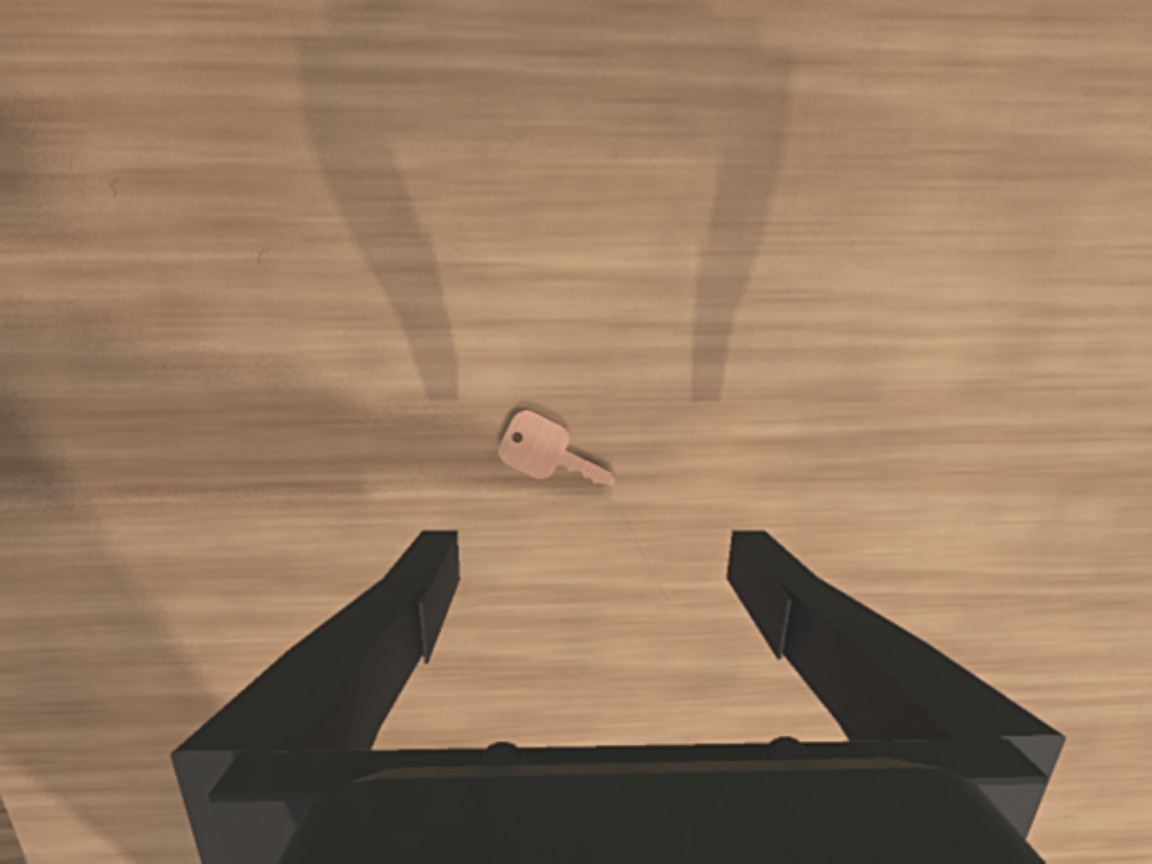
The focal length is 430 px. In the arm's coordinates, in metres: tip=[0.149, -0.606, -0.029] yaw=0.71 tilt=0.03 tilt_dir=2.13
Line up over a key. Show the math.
Key: at (546, 449)
Going straight down, the gripper lands at: (586, 498)
Gap right in the image ≈ -0.016 m
Gap up in the image ≈ 0.020 m
Image right, in the arm's axes = (cos(yaw), sin(yaw)) = (cos(0.71), sin(0.71)) = (0.758, 0.652)
Image up, in the arm's axes = (-sin(yaw), cos(yaw)) = (-0.652, 0.758)
Move = gap right * image right + gap up * image up = -0.016 * (0.758, 0.652) + 0.020 * (-0.652, 0.758) = (-0.025, 0.005) m
Target = tip + move = (0.149, -0.606) + (-0.025, 0.005) = (0.124, -0.601) m
Distance to move = sqrt((-0.025)^2 + 0.005^2) = 0.025 m
Lined up before moving (within 0.02 m)? 0.025 >= 0.02, so no
